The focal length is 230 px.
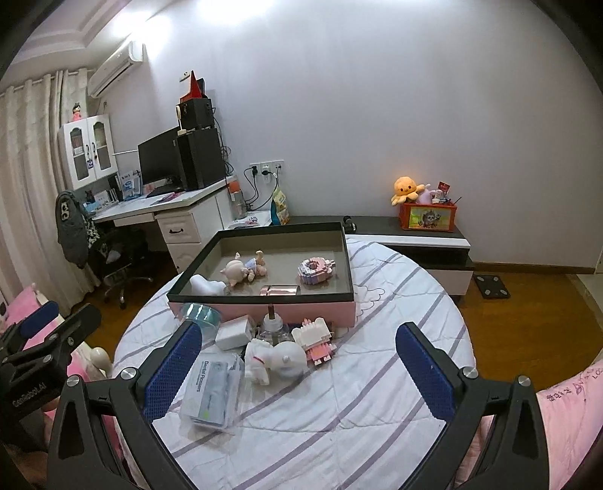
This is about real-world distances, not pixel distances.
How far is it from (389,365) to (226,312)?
225 millimetres

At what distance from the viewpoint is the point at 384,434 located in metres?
0.163

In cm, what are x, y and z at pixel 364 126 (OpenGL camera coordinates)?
(39.2, 77.1, -116.5)

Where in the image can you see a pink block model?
(316, 270)

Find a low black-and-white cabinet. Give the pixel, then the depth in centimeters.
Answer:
(426, 241), 107.1 centimeters

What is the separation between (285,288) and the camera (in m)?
0.317

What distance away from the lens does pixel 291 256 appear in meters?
0.481

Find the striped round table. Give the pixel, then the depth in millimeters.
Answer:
(339,415), 193 millimeters

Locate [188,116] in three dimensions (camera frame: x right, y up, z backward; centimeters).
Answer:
(-65.2, 84.7, -109.1)

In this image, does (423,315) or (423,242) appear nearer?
(423,315)

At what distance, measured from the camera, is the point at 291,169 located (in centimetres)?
141.7

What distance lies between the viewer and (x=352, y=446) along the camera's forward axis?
0.524 ft

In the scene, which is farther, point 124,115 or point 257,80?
point 124,115

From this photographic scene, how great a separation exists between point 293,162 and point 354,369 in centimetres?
136.9

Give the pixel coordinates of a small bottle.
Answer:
(271, 324)

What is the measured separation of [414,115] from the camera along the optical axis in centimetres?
104.1

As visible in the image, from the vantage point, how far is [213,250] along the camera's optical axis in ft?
1.577

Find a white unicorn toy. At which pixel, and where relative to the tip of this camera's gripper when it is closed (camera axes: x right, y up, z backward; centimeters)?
(273, 360), offset (-2.6, -6.9, -9.3)

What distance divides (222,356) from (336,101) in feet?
4.563

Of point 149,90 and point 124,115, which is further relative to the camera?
point 124,115

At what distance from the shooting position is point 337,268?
420 millimetres

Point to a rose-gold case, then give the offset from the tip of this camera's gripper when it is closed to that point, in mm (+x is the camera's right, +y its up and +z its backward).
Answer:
[279, 291], offset (-26, -9, -184)

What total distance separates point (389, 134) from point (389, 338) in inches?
50.37
